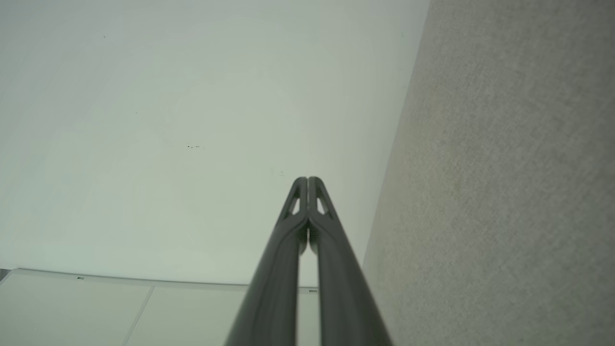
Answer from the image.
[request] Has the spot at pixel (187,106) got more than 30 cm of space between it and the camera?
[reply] yes
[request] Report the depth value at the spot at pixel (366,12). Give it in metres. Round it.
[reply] 0.46 m
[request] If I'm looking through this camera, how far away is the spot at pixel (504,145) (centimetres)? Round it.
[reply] 15 cm
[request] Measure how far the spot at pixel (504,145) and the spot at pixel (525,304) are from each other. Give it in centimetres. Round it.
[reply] 10 cm
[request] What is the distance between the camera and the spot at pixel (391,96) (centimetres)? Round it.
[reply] 56 cm
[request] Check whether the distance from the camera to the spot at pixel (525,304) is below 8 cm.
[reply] no
